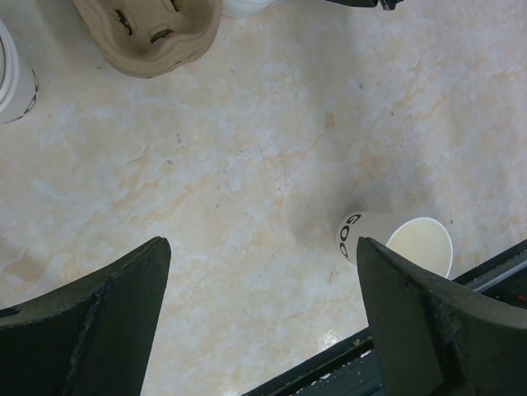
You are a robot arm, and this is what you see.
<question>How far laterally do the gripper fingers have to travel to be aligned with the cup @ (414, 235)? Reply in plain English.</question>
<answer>About 16.6 cm right, I think.</answer>
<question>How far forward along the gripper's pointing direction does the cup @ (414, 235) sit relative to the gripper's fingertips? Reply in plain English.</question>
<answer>Looks like 13.8 cm.</answer>
